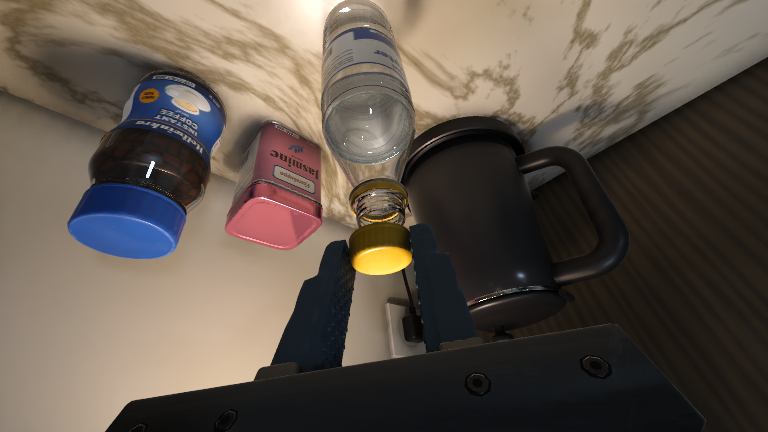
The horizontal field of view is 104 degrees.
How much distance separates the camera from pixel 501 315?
0.292 m

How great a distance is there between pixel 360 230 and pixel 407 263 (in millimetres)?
29

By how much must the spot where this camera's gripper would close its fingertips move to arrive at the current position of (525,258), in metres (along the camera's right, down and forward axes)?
(0.136, 0.024, 0.136)

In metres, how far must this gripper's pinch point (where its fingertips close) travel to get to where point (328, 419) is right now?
0.100

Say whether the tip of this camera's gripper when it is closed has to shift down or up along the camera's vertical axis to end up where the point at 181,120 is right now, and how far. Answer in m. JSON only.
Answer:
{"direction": "up", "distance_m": 0.100}

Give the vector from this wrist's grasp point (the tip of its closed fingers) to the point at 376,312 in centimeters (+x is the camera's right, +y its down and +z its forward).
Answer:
(-1.1, 13.6, 32.7)

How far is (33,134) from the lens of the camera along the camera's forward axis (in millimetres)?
289

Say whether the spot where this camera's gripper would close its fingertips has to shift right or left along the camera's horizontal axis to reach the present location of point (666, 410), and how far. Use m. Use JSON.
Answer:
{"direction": "right", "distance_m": 0.044}

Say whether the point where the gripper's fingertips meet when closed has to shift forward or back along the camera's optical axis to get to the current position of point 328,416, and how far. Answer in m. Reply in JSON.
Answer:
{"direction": "back", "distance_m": 0.097}

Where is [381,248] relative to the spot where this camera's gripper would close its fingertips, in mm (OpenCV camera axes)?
(0, -2, -18)

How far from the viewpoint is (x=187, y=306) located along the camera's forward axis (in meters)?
0.306

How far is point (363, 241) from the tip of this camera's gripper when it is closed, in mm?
18

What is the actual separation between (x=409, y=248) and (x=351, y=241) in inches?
1.11

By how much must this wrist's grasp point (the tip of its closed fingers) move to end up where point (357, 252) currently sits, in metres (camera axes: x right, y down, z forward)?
(-0.011, 0.000, -0.015)

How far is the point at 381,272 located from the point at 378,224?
2.9 cm

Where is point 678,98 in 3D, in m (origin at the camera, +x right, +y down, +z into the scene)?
(0.373, -0.149, 0.385)

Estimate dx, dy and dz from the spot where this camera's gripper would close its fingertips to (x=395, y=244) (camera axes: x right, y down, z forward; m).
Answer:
(0.006, -0.004, -0.017)

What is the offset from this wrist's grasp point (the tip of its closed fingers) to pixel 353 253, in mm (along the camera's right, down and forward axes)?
(-13, 1, -13)

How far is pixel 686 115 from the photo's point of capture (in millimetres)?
389

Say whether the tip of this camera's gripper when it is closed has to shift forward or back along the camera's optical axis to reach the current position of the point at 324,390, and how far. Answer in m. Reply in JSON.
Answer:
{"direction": "back", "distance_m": 0.091}
